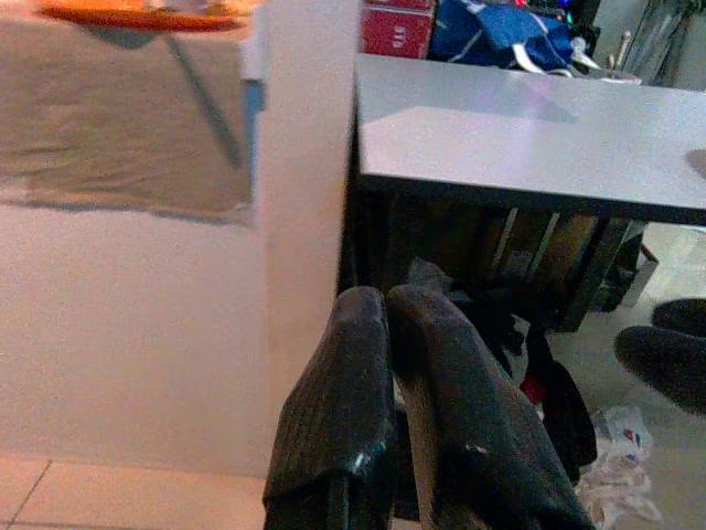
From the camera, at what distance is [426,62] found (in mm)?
848

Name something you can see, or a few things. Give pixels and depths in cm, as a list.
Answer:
- red box (394,28): 93.0 cm

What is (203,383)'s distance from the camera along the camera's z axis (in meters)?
0.710

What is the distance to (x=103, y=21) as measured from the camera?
0.397m

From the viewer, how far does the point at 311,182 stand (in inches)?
19.45

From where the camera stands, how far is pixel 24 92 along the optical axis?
435mm

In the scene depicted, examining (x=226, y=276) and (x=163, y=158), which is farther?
(x=226, y=276)

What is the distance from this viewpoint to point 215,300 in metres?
0.605

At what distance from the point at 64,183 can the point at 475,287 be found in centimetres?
76.4

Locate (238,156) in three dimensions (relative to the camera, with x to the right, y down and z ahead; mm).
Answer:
(-127, -116, 474)

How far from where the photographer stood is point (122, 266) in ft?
1.880

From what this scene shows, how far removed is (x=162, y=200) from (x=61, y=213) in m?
0.130

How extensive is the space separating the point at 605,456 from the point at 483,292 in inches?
16.11

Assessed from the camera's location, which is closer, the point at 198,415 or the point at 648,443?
the point at 198,415

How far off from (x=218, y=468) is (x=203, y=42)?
2.388 feet

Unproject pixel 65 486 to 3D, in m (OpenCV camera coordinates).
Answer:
(-0.517, 0.389, 0.783)

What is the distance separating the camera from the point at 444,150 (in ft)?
1.518

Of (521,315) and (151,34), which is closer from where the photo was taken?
(151,34)
